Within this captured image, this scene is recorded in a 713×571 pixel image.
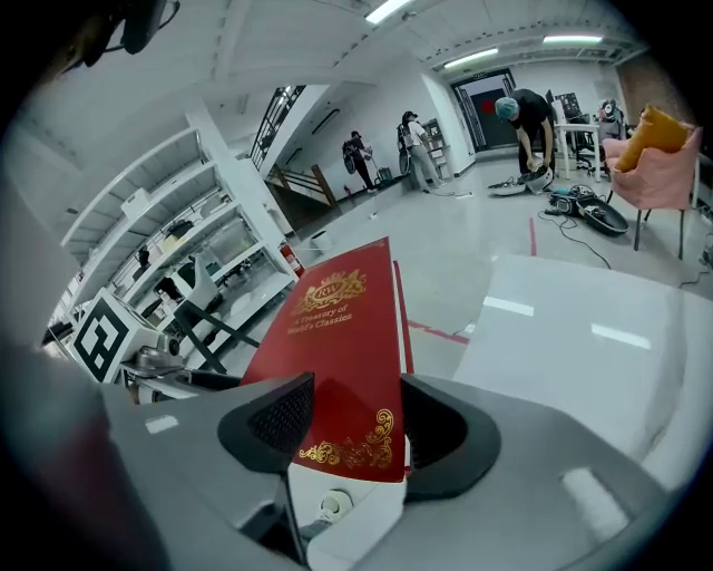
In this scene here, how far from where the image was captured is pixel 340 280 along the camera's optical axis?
0.166m

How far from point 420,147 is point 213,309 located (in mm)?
4082

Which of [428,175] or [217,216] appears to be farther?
[428,175]

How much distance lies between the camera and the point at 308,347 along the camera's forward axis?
0.420 feet

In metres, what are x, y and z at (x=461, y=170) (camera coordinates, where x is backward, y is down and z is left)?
(-2.912, -2.728, -2.345)

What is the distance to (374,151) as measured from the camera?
11.529 feet

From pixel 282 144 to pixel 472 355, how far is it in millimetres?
5854

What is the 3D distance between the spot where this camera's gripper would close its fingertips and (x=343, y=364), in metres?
0.006

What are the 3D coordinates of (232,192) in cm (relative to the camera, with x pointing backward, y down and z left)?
(-131.2, -99.8, 123.8)

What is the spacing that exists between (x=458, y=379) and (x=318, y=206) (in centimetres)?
506.6

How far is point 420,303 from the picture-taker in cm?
83.2

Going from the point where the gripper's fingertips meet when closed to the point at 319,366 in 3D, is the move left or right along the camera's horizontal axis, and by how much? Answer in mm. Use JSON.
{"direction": "left", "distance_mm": 20}

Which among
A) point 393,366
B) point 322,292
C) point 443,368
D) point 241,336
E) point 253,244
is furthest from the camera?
point 253,244

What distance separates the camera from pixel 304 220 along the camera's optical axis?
4.090m

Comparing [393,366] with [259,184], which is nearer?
[393,366]

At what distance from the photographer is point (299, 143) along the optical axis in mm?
3925

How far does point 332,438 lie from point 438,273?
1015mm

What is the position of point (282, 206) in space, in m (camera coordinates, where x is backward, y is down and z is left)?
(-3.544, -2.020, 1.747)

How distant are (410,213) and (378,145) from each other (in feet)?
9.446

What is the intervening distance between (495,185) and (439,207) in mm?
718

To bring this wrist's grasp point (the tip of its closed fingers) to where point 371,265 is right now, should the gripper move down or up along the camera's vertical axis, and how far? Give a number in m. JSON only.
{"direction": "up", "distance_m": 0.079}

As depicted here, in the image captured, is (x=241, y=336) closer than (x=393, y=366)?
No

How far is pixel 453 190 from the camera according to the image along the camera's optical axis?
2.159 meters

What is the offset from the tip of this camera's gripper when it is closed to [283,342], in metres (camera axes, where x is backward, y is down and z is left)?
(-0.033, -0.008, 0.057)

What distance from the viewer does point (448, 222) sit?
140.6 cm

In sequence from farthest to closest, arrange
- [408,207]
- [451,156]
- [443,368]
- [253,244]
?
[451,156] > [408,207] > [253,244] > [443,368]

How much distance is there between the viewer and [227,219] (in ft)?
4.673
